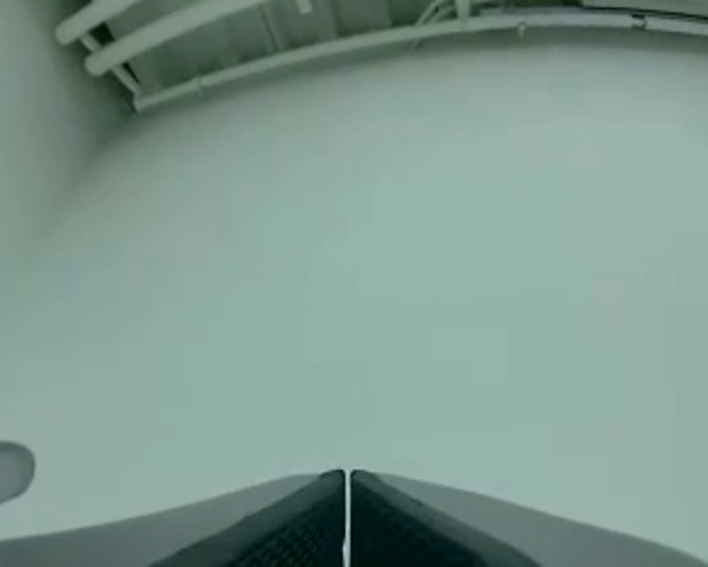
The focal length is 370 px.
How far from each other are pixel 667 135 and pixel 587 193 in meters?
0.331

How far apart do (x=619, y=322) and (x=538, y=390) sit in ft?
0.538

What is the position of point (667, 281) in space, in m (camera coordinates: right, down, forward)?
(0.487, -0.008, 0.469)

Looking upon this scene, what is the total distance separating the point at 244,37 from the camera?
1.475 metres

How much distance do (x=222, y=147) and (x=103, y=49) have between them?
2.622 feet

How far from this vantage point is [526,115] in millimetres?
801

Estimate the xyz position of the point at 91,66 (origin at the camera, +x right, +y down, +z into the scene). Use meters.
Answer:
(-1.064, -0.892, 1.190)

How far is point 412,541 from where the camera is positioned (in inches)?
3.18

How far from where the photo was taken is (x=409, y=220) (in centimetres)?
67.5

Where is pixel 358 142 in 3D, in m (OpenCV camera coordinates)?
(0.012, -0.350, 0.879)

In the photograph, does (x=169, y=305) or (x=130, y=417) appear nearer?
(x=130, y=417)

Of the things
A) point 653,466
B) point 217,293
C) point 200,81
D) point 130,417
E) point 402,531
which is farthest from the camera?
point 200,81

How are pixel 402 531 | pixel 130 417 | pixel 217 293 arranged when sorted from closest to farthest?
pixel 402 531, pixel 130 417, pixel 217 293

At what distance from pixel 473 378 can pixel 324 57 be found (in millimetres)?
1363

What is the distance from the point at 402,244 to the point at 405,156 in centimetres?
26.9

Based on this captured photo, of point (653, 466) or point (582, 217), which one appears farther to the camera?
point (582, 217)

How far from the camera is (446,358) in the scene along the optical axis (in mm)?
494

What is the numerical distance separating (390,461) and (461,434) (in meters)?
0.094

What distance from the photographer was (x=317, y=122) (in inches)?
39.17

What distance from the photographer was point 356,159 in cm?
83.6

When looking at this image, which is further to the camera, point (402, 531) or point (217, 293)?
point (217, 293)

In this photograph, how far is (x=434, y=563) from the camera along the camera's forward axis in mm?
73

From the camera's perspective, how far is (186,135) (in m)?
1.201
